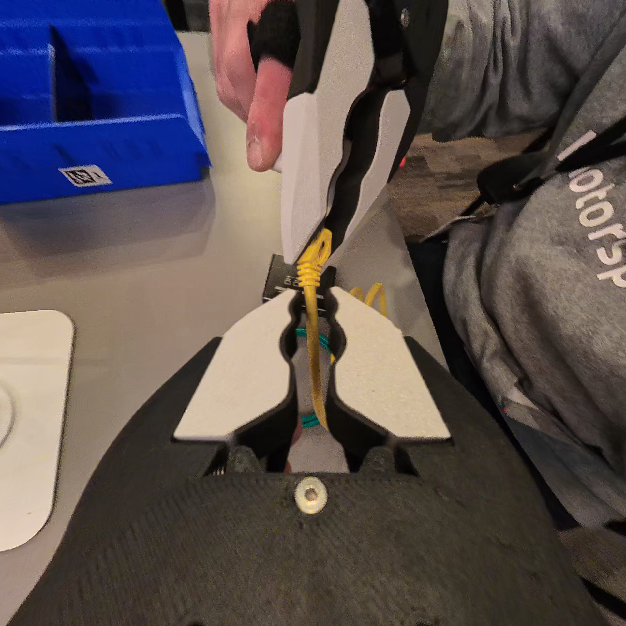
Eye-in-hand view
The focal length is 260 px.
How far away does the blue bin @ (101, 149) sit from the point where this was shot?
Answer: about 30 centimeters
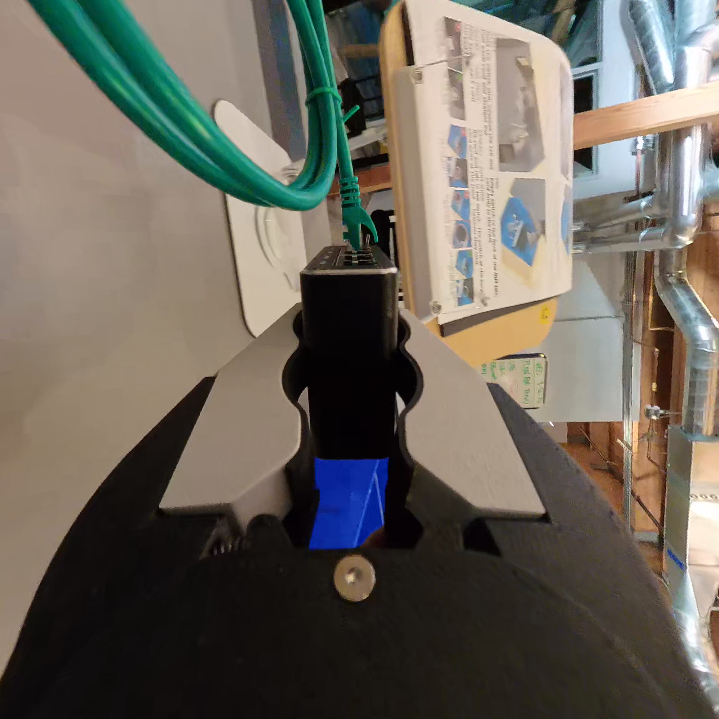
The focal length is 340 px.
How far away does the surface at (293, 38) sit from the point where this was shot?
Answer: about 48 centimeters
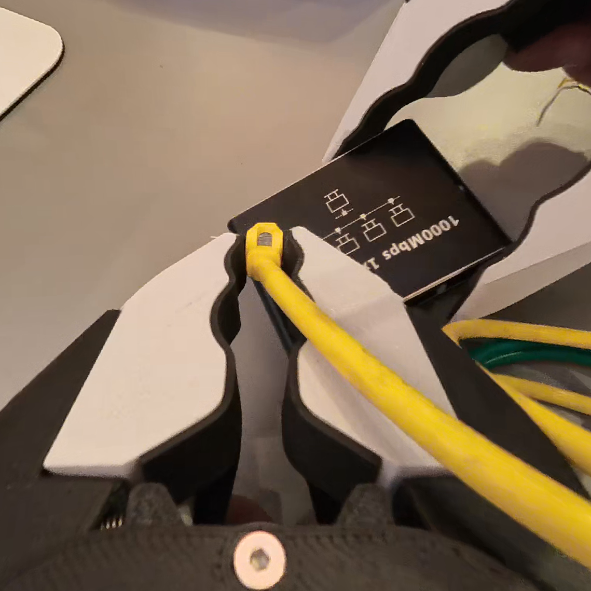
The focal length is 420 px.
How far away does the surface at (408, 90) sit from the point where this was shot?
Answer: about 14 centimeters
